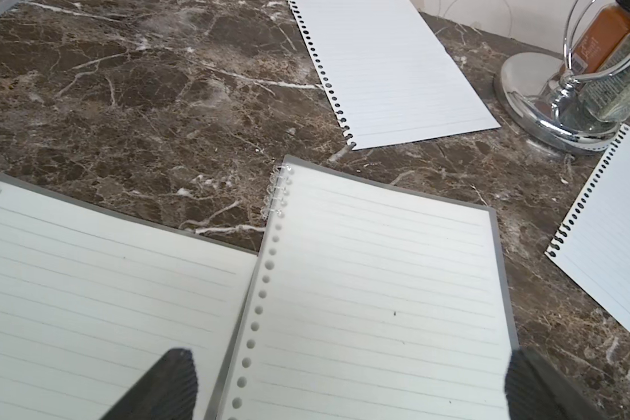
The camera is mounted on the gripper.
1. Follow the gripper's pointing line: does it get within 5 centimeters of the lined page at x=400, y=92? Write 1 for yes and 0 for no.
0
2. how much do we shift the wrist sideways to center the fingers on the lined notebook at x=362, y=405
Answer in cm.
right by 0.8 centimeters
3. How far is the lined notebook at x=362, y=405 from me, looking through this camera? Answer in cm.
22.4 centimeters
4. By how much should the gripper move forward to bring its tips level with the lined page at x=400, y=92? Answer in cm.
33.6 centimeters
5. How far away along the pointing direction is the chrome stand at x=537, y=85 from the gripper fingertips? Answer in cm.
36.7 centimeters
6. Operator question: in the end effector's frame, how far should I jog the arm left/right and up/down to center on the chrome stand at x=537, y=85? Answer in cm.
right by 21.9 centimeters, down by 4.7 centimeters
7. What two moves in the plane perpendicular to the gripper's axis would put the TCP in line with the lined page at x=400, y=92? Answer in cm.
right by 5.7 centimeters, down by 4.5 centimeters
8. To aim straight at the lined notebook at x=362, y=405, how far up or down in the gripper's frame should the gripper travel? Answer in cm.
down by 13.6 centimeters
